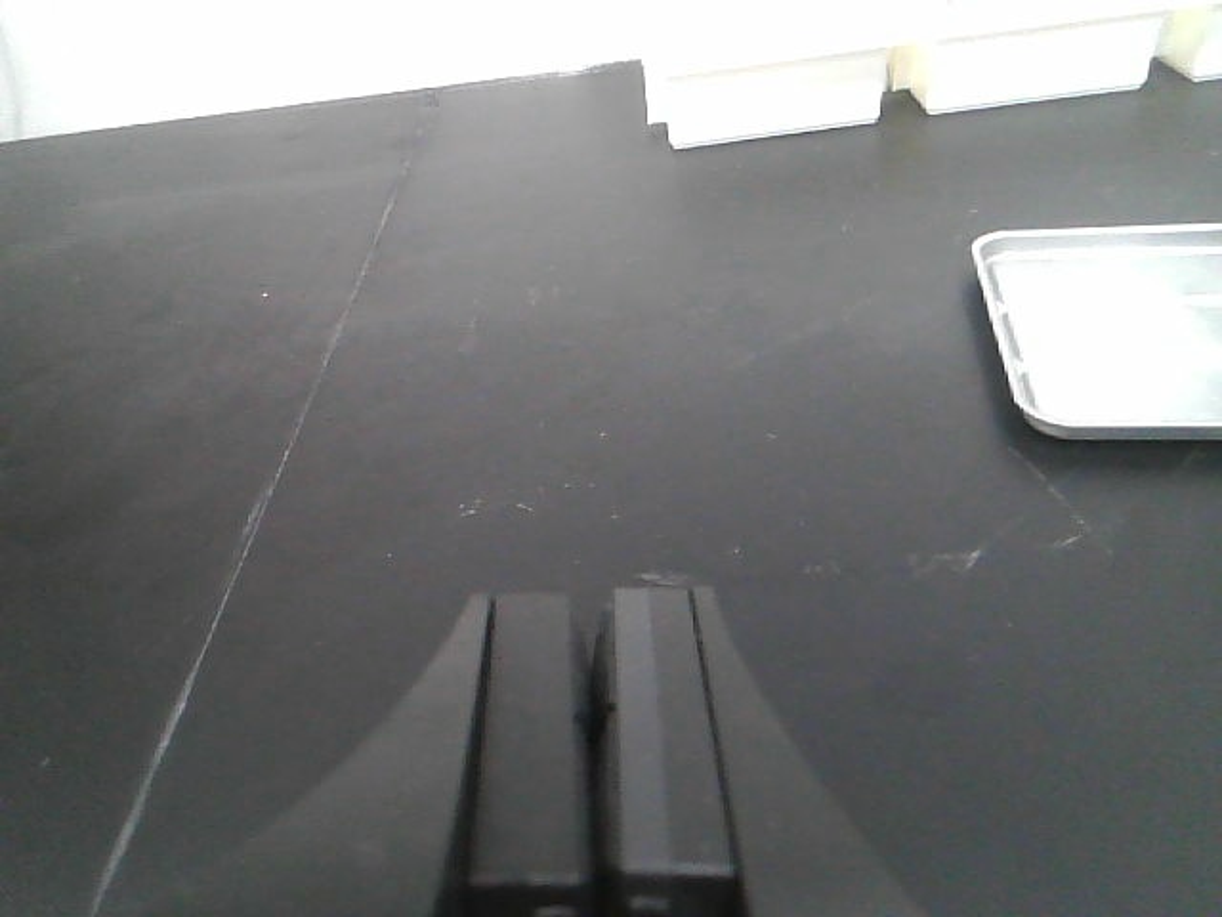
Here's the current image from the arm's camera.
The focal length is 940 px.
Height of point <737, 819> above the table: 15.1 cm
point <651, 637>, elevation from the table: 14.4 cm
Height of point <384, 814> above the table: 15.8 cm
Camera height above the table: 22.5 cm
